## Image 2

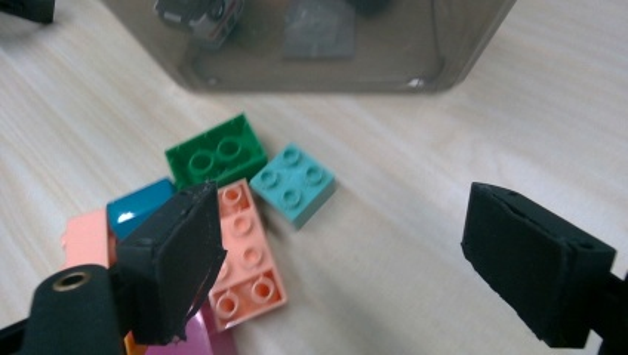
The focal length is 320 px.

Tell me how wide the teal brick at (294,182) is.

3.4 cm.

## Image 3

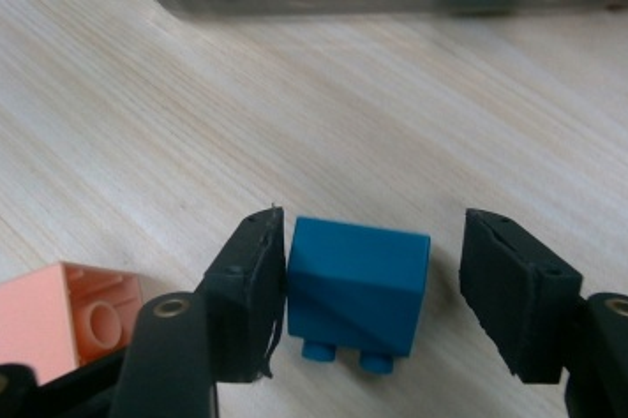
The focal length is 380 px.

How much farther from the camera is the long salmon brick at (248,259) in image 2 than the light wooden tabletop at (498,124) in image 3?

2.0 cm.

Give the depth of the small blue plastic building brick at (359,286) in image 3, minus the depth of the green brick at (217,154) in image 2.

-9.5 cm.

